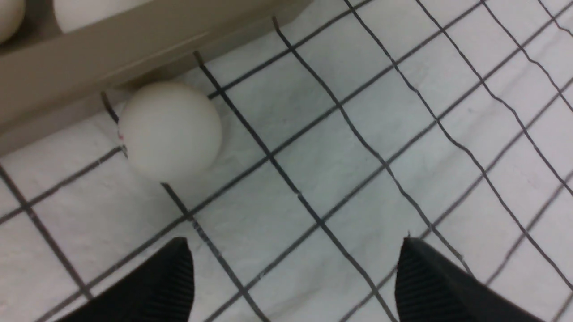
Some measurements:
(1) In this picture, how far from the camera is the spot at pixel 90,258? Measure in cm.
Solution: From the lens, the spot at pixel 90,258 is about 16.2 centimeters away.
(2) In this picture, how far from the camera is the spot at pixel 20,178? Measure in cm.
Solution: From the lens, the spot at pixel 20,178 is about 16.3 centimeters away.
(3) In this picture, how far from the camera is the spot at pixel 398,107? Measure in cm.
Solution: From the lens, the spot at pixel 398,107 is about 23.1 centimeters away.
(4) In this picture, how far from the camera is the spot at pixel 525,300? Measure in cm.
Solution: From the lens, the spot at pixel 525,300 is about 21.5 centimeters away.
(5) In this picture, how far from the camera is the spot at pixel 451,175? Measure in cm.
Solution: From the lens, the spot at pixel 451,175 is about 22.7 centimeters away.
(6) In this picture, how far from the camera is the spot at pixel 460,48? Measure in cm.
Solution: From the lens, the spot at pixel 460,48 is about 26.0 centimeters away.
